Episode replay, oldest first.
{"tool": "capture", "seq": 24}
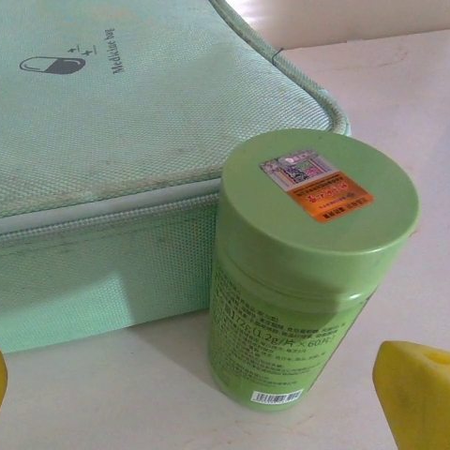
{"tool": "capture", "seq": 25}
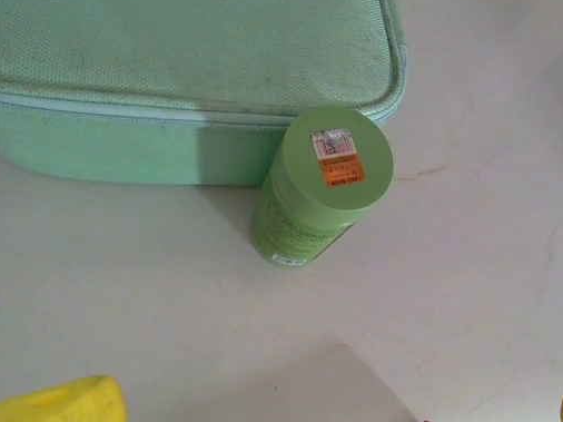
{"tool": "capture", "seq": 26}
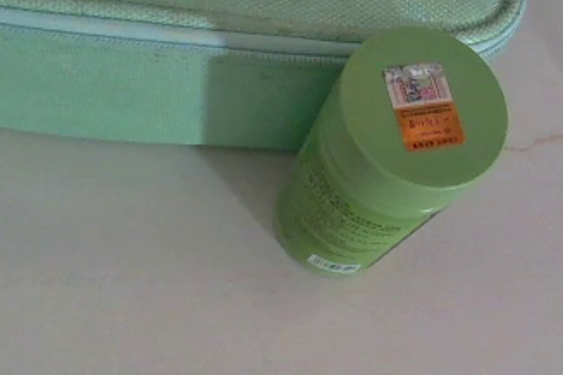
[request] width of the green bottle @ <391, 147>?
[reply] The real-world width of the green bottle @ <391, 147> is close to 1.8 inches.
